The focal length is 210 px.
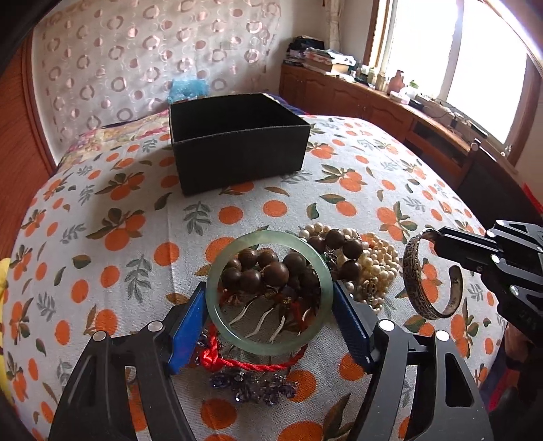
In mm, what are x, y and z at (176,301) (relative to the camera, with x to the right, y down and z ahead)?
(-61, 46, 121)

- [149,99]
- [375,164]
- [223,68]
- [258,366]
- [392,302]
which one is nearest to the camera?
[258,366]

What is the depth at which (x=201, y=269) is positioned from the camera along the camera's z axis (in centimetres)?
13.9

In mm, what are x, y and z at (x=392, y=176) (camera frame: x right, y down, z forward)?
(168, -74, 247)

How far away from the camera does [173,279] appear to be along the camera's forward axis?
13.1cm

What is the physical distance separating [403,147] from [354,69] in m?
1.659

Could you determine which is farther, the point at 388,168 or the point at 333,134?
the point at 333,134

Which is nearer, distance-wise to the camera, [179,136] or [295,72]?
[179,136]

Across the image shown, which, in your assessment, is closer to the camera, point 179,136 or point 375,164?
point 179,136

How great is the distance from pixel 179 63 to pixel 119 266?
6.672 feet

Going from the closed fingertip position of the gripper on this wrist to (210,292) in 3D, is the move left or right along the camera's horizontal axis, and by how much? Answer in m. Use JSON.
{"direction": "left", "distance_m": 0.032}

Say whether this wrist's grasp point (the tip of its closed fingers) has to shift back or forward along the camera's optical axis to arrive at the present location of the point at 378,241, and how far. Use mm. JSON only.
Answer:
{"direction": "forward", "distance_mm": 21}

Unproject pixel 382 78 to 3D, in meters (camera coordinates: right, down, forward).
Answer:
(0.864, -1.183, 1.122)

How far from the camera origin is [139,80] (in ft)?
3.890

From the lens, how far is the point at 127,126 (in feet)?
3.053

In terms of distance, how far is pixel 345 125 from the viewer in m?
0.345

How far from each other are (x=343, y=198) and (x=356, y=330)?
15.2 centimetres

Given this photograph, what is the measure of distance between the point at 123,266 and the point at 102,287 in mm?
25

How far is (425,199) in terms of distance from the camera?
0.228 meters

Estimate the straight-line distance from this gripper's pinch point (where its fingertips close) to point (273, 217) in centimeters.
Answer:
6.4

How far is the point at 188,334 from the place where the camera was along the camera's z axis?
0.078 metres

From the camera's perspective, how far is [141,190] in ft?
0.598

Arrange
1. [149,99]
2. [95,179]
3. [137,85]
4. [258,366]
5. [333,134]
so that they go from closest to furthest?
[258,366] → [95,179] → [333,134] → [137,85] → [149,99]

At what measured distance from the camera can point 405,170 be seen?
0.882ft

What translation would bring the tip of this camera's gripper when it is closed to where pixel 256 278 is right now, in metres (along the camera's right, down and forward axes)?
(-0.008, -0.008, -0.017)

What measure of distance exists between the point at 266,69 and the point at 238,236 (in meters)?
2.210

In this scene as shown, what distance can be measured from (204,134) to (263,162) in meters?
0.117
